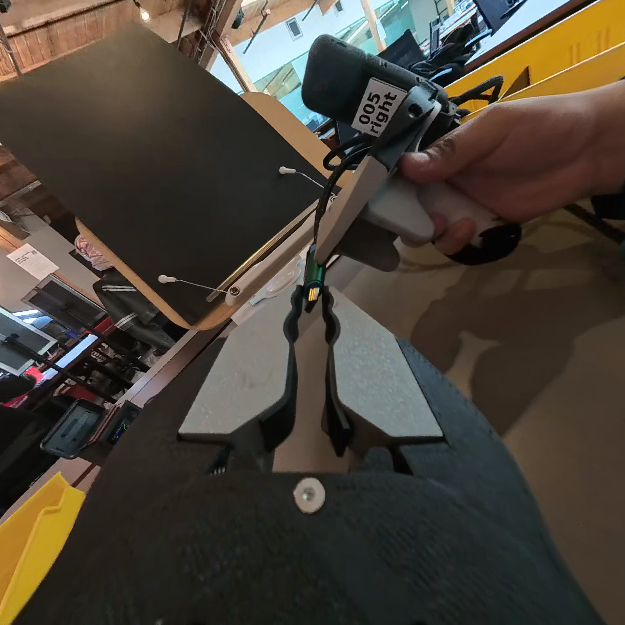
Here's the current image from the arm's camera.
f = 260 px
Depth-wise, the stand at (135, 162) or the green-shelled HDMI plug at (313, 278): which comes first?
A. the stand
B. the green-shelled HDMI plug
B

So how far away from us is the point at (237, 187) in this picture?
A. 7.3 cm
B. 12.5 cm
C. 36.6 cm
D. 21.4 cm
C

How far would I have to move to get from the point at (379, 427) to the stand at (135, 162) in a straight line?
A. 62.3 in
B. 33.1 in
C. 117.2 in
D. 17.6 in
D

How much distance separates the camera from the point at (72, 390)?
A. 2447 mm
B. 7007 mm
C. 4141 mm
A

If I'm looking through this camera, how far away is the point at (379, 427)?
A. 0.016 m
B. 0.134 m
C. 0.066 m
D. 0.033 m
C

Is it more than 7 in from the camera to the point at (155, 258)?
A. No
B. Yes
B

